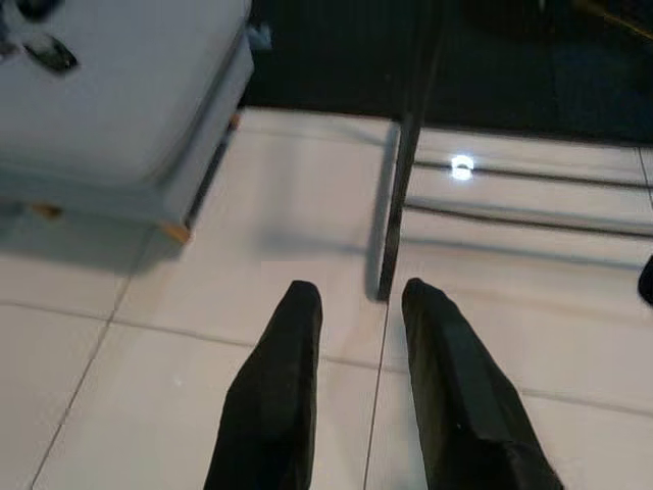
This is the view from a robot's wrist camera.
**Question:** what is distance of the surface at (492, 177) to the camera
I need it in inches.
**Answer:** 35.3 inches.

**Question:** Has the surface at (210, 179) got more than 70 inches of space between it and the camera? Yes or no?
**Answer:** No.

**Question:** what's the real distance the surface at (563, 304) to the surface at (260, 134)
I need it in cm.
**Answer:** 73.6 centimeters.

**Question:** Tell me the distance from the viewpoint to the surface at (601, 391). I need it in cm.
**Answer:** 68.6 centimeters.

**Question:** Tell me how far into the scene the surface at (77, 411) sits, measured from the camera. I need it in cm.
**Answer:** 71.5 centimeters.

